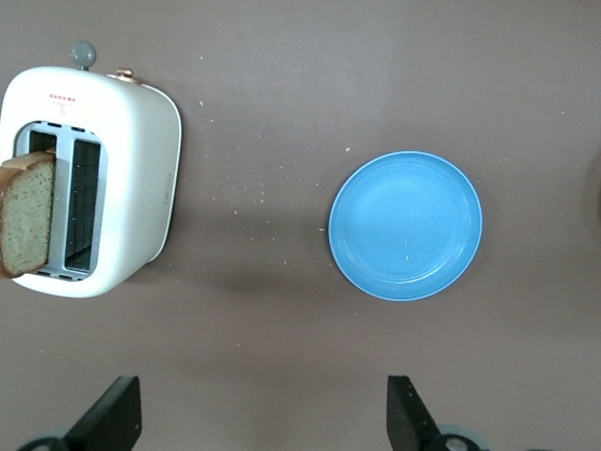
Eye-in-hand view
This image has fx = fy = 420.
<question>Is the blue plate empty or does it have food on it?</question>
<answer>Empty, with no food</answer>
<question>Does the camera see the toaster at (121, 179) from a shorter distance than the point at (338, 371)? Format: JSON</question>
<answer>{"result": true}</answer>
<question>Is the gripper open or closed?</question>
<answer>The gripper is open, with its two fingers spread wide apart.</answer>
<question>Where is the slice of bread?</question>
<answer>In a toaster slot</answer>
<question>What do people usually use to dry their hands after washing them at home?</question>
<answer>A towel</answer>
